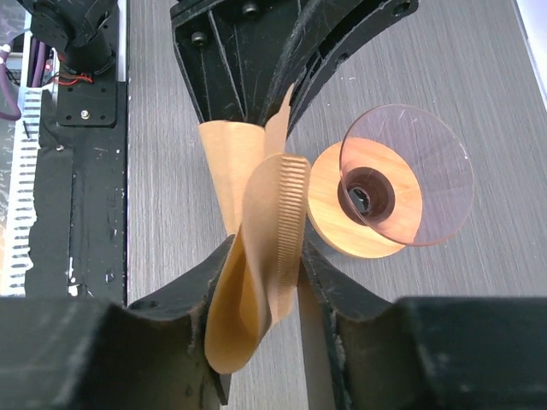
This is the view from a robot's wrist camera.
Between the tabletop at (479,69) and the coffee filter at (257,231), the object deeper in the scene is the tabletop.
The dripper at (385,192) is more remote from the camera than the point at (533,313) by 29.4 centimeters.
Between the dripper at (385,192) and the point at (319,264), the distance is 24.1 centimeters.
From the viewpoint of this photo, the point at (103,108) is 43.3 centimeters away.
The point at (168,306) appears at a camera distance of 7.3 centimeters.
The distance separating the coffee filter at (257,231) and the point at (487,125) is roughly 59.8 centimeters.
